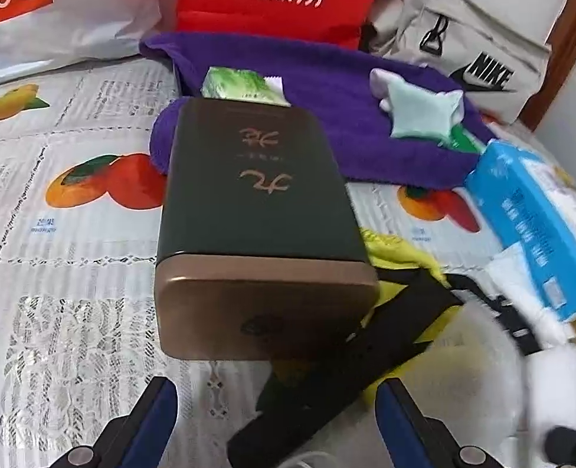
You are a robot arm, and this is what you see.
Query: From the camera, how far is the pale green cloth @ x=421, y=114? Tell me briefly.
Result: Measured from the camera, the pale green cloth @ x=421, y=114 is 27.8 cm away.
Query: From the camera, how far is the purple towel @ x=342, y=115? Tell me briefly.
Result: Measured from the camera, the purple towel @ x=342, y=115 is 33.0 cm away.
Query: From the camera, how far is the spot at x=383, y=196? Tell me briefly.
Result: Measured from the camera, the spot at x=383, y=196 is 26.4 cm away.
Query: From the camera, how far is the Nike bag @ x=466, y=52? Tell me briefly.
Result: Measured from the camera, the Nike bag @ x=466, y=52 is 42.2 cm away.
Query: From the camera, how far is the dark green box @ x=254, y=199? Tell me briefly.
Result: Measured from the camera, the dark green box @ x=254, y=199 is 13.6 cm away.
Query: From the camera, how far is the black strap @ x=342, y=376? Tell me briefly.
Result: Measured from the camera, the black strap @ x=342, y=376 is 14.1 cm away.
